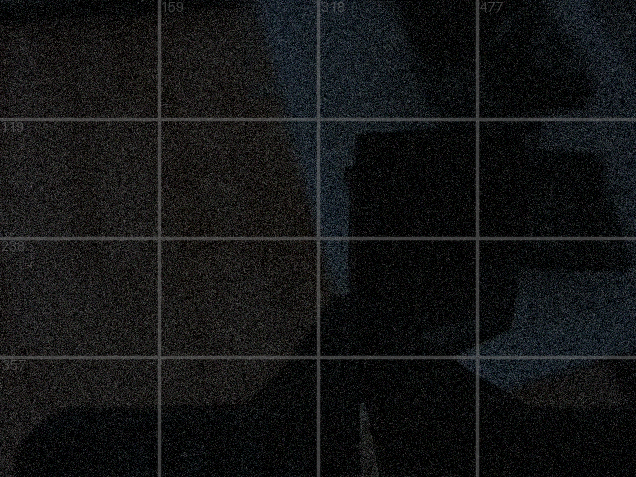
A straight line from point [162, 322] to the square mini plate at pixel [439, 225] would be 265 mm long.
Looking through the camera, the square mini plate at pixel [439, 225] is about 119 mm away.
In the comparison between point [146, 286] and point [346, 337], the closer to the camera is point [346, 337].
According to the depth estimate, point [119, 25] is 434 mm from the camera.
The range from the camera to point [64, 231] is 343 mm.
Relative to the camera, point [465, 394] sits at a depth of 60 mm.
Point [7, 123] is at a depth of 373 mm.
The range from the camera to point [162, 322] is 325 mm.
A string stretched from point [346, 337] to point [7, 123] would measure 419 mm.
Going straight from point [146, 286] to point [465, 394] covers 315 mm.
